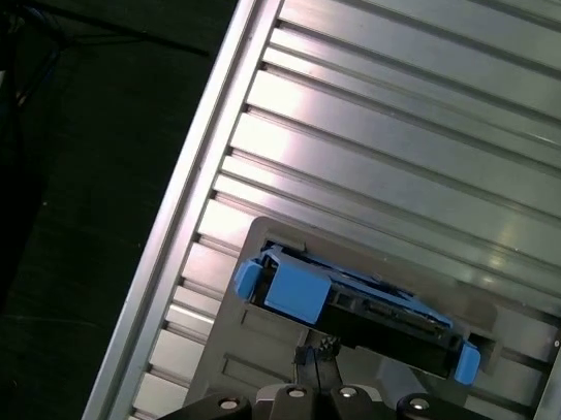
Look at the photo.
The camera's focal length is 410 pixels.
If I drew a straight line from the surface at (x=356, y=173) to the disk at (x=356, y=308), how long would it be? My estimate is 17.4 centimeters.
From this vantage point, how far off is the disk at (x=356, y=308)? Around 19.2 centimeters.
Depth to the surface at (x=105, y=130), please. It's 116.5 centimeters away.
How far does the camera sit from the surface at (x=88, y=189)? Around 116.3 centimeters.
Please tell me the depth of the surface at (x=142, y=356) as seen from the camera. The camera is 34.9 centimeters from the surface at (x=142, y=356).
